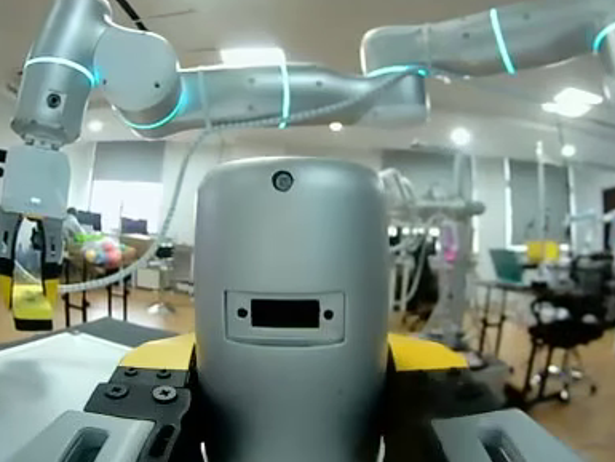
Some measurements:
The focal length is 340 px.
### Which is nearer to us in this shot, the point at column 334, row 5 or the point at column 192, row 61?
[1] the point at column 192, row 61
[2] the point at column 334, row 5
2

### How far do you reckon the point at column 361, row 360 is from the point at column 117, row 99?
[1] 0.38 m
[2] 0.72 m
1

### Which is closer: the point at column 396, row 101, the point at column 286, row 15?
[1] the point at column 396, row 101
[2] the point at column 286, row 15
1

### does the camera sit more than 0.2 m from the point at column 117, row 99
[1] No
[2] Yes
2

